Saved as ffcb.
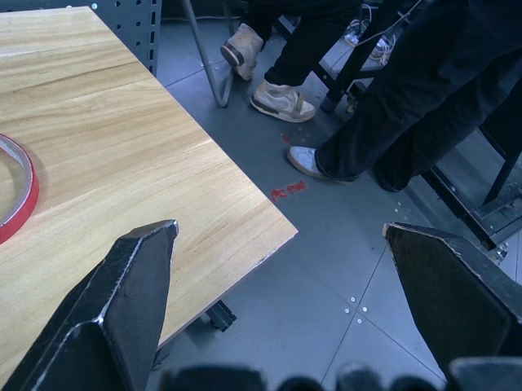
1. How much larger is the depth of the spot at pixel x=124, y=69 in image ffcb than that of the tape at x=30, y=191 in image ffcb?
0.102 metres.
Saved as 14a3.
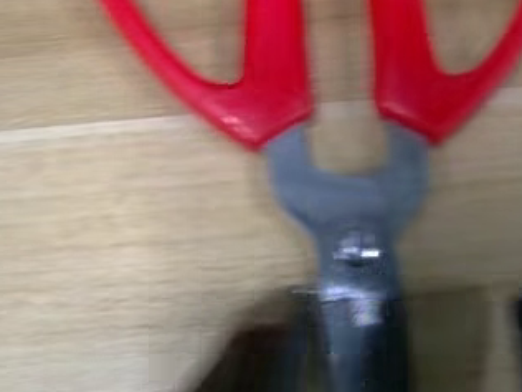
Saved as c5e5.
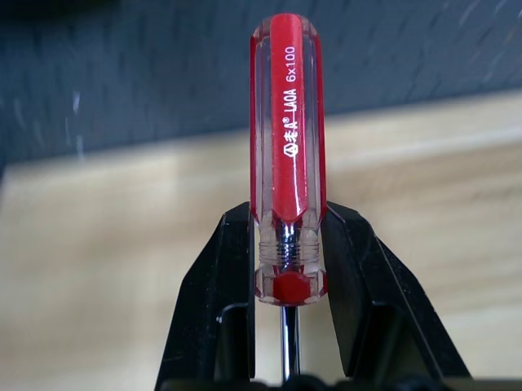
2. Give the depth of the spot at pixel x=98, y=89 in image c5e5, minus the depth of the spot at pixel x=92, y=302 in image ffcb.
0.201 metres.
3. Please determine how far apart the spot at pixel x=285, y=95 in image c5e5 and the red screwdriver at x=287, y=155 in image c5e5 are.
0.018 metres.
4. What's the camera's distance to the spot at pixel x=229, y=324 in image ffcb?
0.775 metres.
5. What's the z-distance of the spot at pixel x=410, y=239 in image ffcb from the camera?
0.091 metres.
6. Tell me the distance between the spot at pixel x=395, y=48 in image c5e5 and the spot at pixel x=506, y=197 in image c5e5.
0.142 metres.
